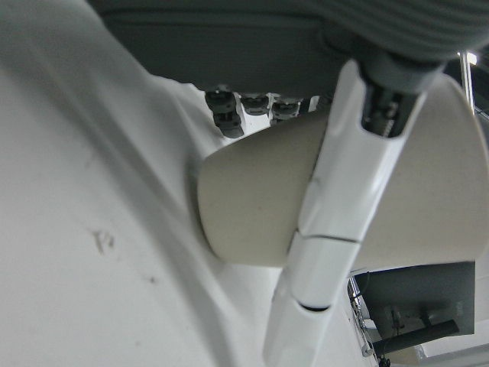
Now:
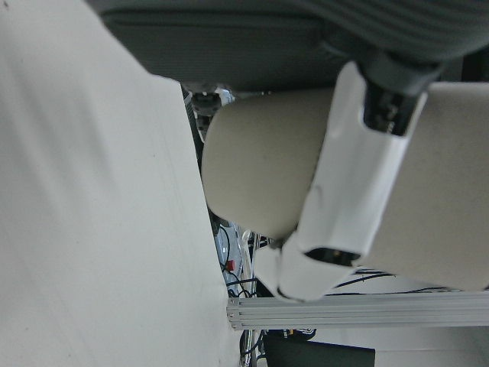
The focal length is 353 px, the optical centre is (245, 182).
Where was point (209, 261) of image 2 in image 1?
hidden
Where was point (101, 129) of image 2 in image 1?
hidden
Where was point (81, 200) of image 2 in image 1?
hidden
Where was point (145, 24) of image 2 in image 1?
on the gripper
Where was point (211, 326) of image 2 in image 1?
hidden
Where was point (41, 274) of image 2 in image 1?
[254, 288]
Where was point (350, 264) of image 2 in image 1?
on the gripper
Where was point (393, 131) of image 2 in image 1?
on the gripper
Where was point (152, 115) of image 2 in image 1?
hidden
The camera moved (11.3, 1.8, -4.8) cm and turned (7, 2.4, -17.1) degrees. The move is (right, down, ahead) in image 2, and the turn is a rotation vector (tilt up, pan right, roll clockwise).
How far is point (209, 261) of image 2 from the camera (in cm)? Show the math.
In image 1: hidden, so can't triangulate
Depth by eye ≈ 62.8 cm
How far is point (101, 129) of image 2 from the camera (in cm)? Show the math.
In image 1: hidden, so can't triangulate
Depth by eye ≈ 32.3 cm
